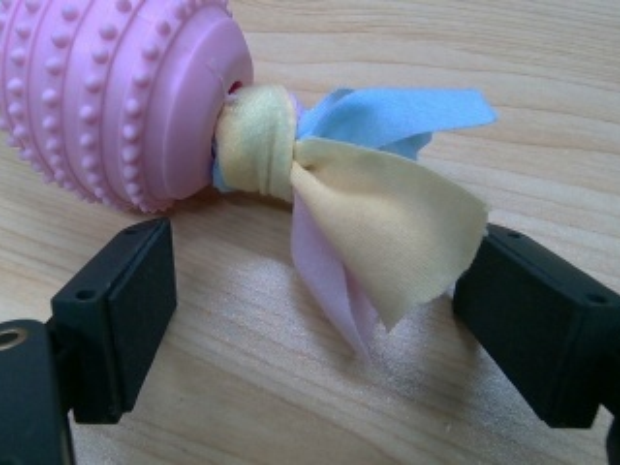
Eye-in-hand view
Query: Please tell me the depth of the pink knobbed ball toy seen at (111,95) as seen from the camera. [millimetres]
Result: about 72 mm
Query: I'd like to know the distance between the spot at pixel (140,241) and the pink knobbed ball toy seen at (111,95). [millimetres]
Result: about 26 mm
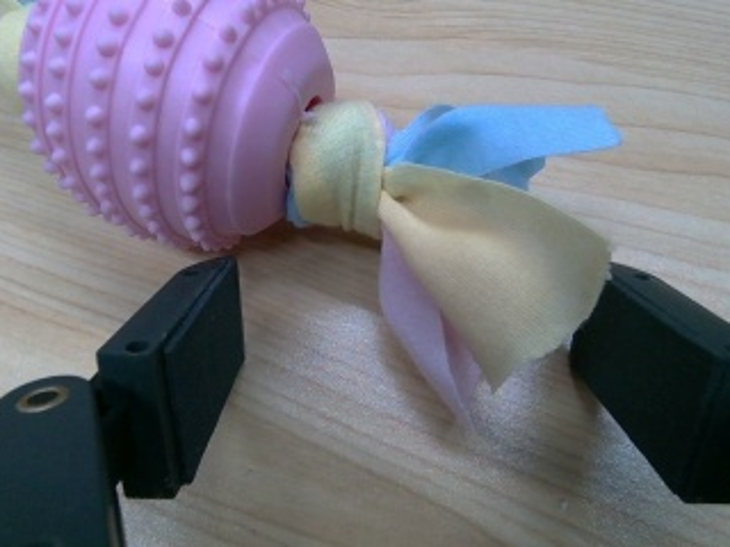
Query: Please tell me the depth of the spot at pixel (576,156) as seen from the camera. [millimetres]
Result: about 130 mm
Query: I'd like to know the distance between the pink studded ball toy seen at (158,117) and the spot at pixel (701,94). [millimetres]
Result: about 146 mm
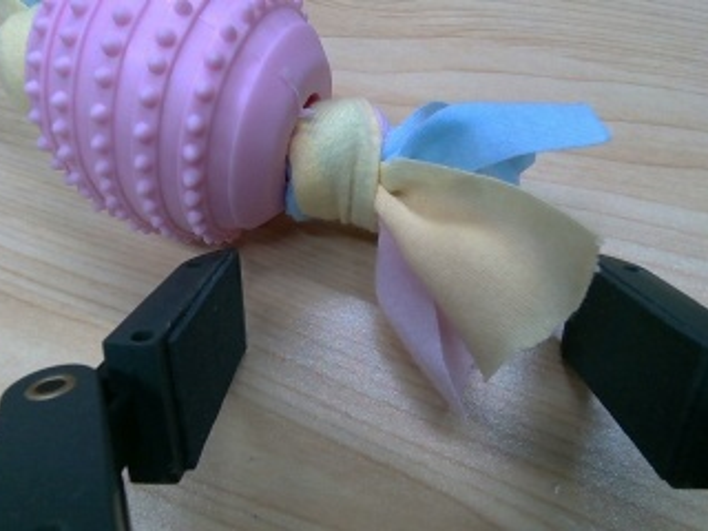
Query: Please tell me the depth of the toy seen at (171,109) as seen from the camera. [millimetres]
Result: about 75 mm
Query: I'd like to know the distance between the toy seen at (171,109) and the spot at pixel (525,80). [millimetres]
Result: about 108 mm
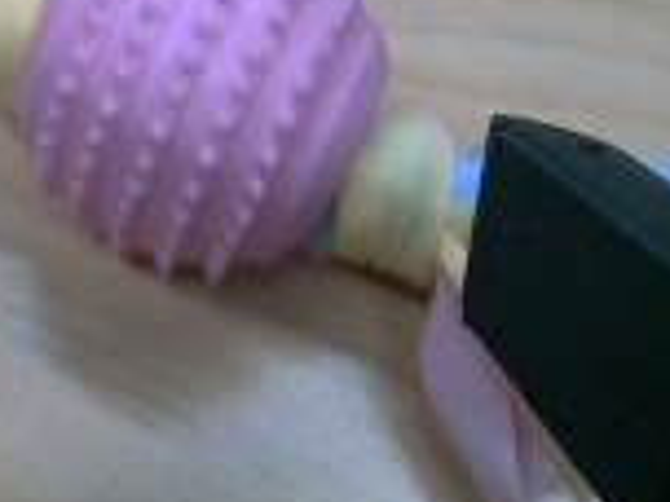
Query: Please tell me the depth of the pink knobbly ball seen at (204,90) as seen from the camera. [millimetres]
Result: about 123 mm
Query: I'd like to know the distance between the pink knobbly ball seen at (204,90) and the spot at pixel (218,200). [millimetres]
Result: about 16 mm
